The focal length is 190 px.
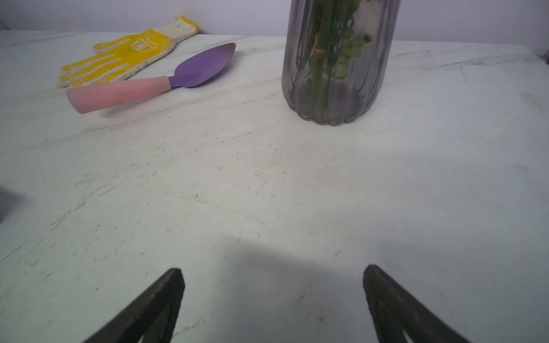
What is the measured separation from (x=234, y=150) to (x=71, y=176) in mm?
160

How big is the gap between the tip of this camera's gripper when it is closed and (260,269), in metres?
0.037

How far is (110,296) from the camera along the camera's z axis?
125mm

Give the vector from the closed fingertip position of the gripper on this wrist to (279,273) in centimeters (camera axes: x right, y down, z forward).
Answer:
(0.5, 1.4, 3.2)

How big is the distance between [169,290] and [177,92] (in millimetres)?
240

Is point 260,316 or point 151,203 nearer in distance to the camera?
point 260,316

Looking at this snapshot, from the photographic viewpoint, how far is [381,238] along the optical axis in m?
0.135

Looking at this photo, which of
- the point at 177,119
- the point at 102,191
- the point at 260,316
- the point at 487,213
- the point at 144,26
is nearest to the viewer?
the point at 260,316

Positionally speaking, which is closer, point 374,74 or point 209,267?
point 209,267

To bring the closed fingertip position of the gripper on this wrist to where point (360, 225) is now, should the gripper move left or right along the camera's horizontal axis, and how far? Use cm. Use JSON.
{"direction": "right", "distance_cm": 6.5}

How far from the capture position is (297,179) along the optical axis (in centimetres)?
16.9

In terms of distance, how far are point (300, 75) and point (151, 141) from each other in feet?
0.553

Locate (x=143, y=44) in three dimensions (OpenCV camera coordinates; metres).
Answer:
(-0.228, -0.204, 0.343)

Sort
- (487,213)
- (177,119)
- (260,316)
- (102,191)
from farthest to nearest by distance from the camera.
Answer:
1. (177,119)
2. (102,191)
3. (487,213)
4. (260,316)

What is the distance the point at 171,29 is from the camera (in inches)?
14.47

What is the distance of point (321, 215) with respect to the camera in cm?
14.8

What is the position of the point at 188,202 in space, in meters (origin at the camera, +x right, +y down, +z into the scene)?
(-0.070, 0.028, 0.162)

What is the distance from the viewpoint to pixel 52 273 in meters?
0.136

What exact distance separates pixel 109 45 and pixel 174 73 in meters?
0.181

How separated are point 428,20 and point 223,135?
1.172 feet

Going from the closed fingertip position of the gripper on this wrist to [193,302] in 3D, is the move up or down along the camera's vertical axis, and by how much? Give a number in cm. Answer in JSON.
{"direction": "down", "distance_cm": 2.8}

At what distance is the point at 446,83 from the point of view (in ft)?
0.768

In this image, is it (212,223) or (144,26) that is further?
(144,26)

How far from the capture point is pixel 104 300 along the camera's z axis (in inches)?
4.88

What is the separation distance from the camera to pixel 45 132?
23.1cm

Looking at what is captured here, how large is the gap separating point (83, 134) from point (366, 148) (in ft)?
1.023

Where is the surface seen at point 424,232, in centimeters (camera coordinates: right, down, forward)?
(10.8, 4.3, 13.6)
